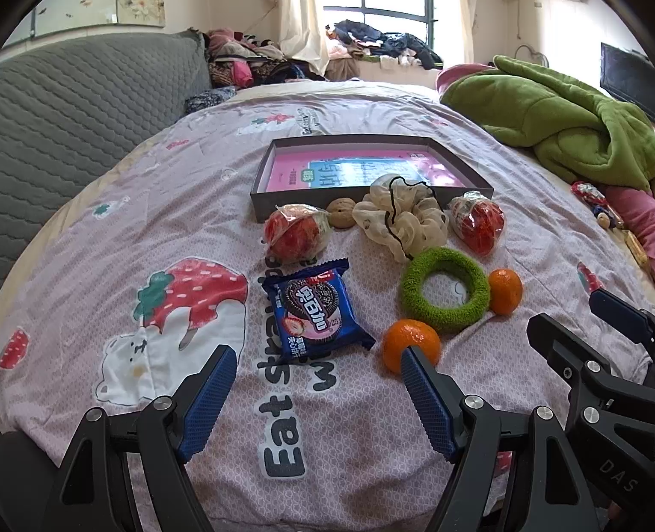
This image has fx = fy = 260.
please estimate depth for the cookie packet at (317, 311)
Report lengths in mm. Just the number.
Answer:
181
For this image, determine the depth of the spot at pixel (348, 348). Report lengths in mm. Just the number.
Answer:
182
please estimate depth for the spot at pixel (128, 222)
Report lengths in mm. Just the number.
Answer:
310
